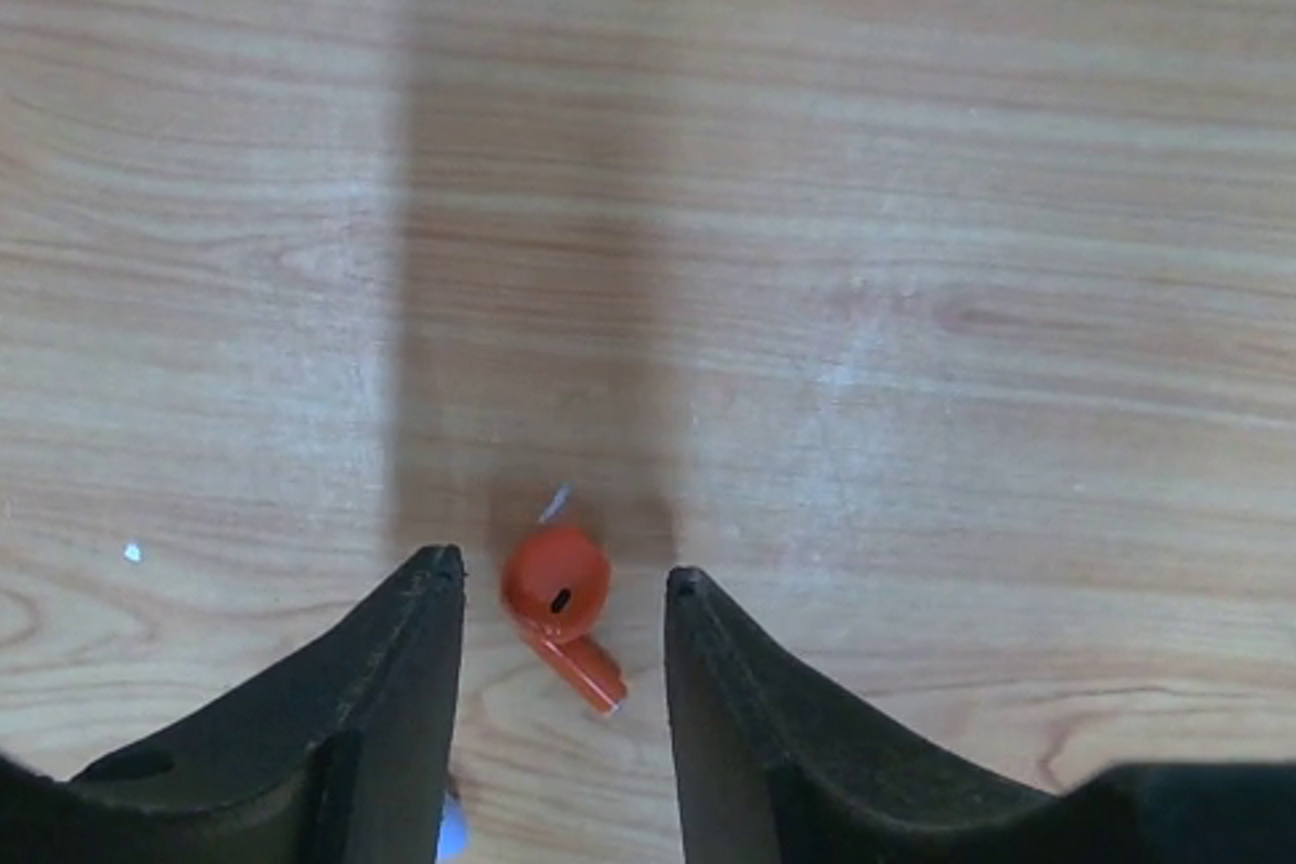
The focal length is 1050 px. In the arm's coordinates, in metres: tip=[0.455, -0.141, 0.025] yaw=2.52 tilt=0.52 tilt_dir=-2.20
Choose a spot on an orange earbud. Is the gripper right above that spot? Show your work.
Orange earbud: at (558, 569)
Where the gripper would land: (555, 568)
Gap right in the image ≈ 0.001 m
Gap up in the image ≈ -0.001 m
Image right, in the arm's axes = (cos(yaw), sin(yaw)) = (cos(2.52), sin(2.52)) = (-0.813, 0.582)
Image up, in the arm's axes = (-sin(yaw), cos(yaw)) = (-0.582, -0.813)
Move = gap right × image right + gap up × image up = 0.001 × (-0.813, 0.582) + (-0.001) × (-0.582, -0.813) = (0.000, 0.001) m
Goal = tip + move = (0.455, -0.141) + (0.000, 0.001) = (0.455, -0.140) m
Distance to move = √(0.000² + 0.001²) = 0.001 m
Lined up (within 0.02 m)? 0.001 < 0.02, so yes
